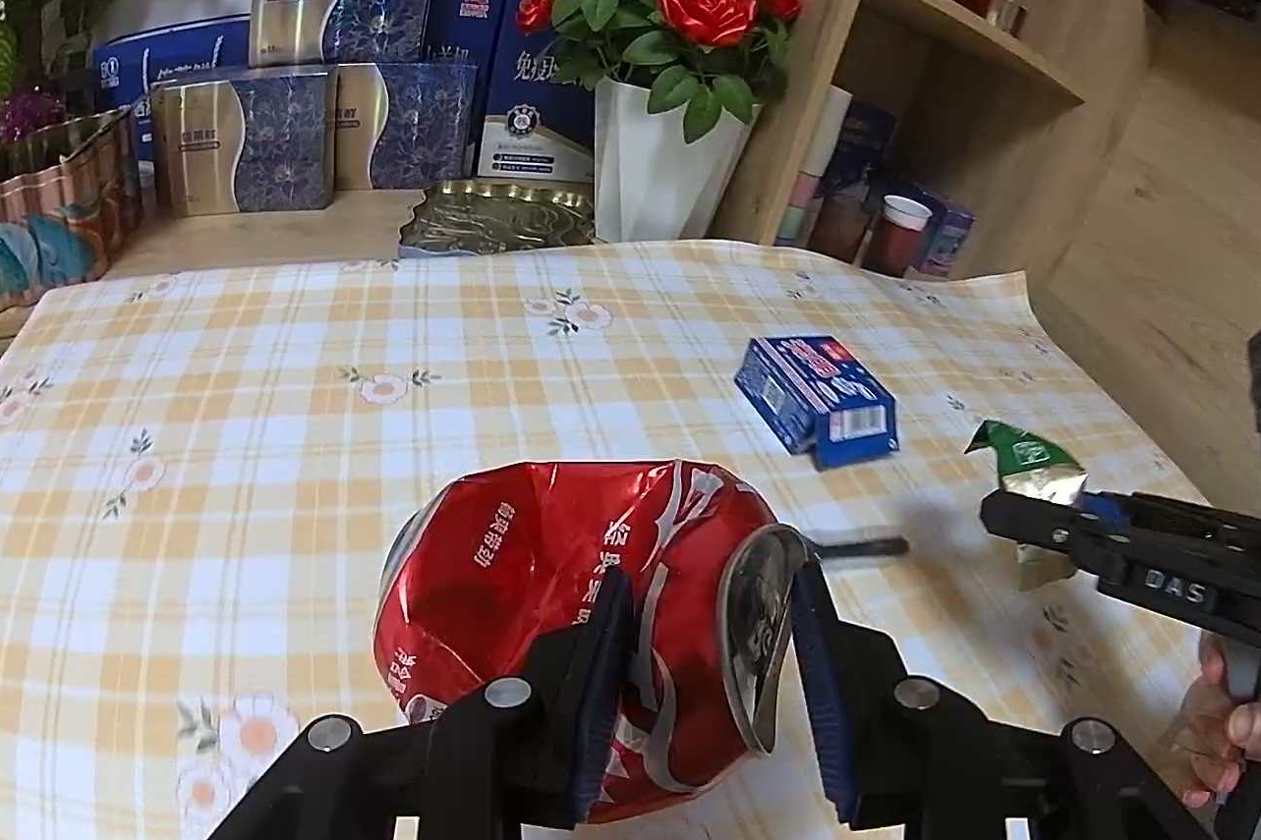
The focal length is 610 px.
Q: If a curtain were drawn across the photo starting from the left edge, would the barcode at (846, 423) be hidden before the centre is?
1. yes
2. no
A: 2.
Q: Swinging the camera right or left: which one points it more at the barcode?
1. right
2. left
A: 1.
